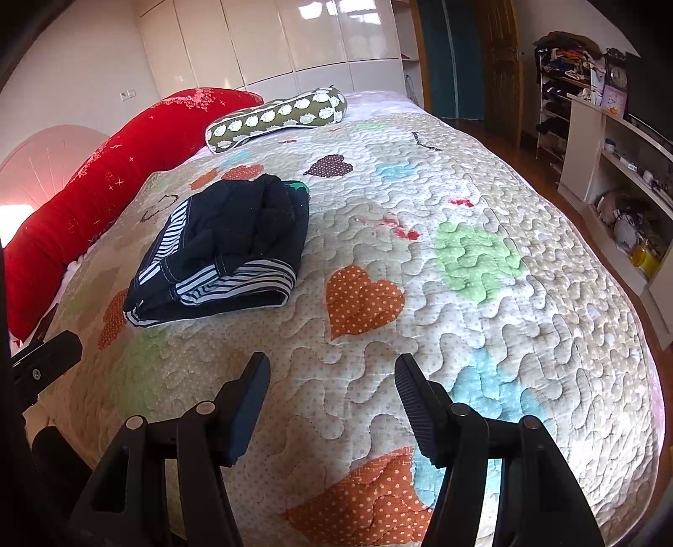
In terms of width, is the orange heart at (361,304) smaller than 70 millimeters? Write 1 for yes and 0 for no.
1
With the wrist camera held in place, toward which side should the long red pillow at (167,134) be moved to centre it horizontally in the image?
right
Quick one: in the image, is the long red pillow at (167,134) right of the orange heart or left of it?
left
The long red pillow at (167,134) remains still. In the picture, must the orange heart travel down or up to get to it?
up
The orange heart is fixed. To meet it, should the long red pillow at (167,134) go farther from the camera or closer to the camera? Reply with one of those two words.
closer
